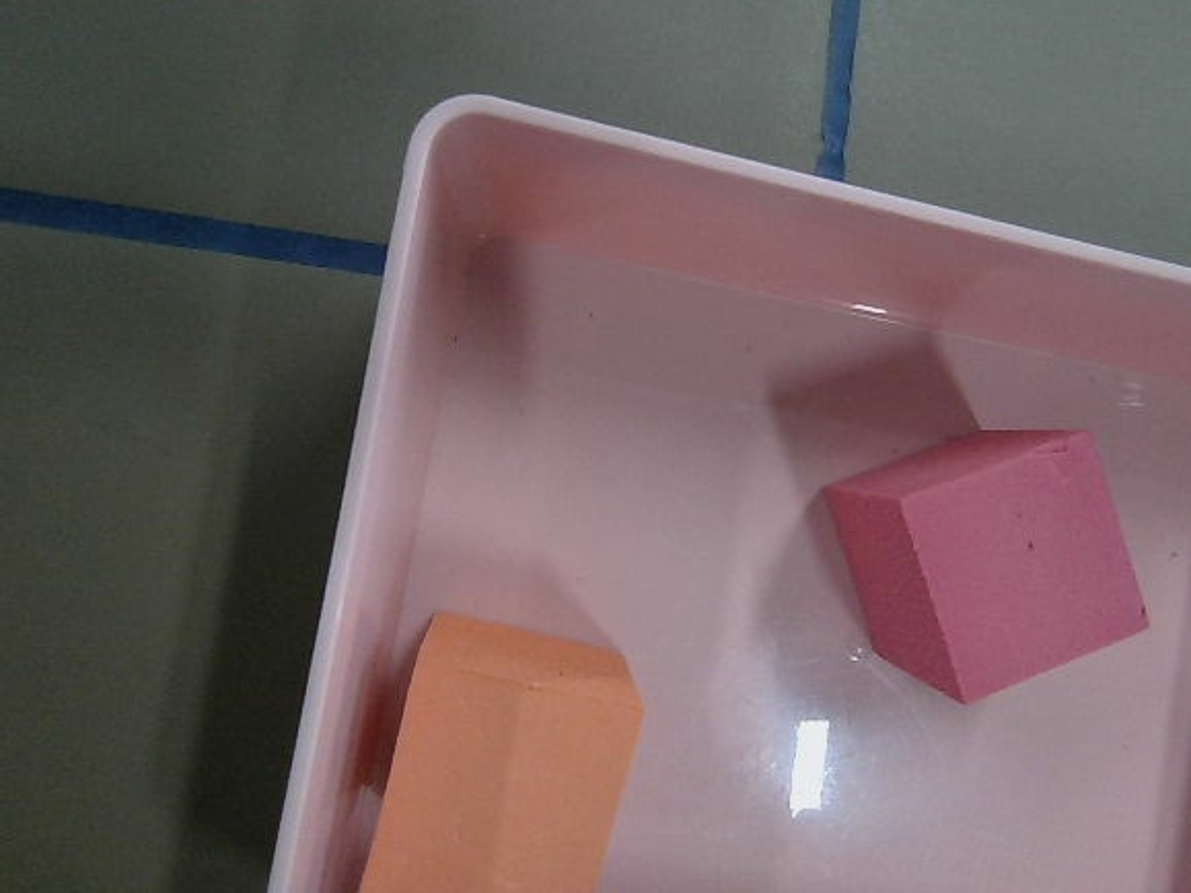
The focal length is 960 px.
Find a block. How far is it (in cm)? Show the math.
Pixel: (980, 542)
Endpoints: (861, 602), (1118, 520)
Apparent size = √((1118 − 861)² + (602 − 520)²) = 270 px
Real size ≈ 8.2 cm
Depth = focal length × real size ÷ apparent size = 960 × 8.2 ÷ 270 = 29.2 cm
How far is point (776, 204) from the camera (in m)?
0.235
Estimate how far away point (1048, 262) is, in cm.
24.2
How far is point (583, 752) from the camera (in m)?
0.251
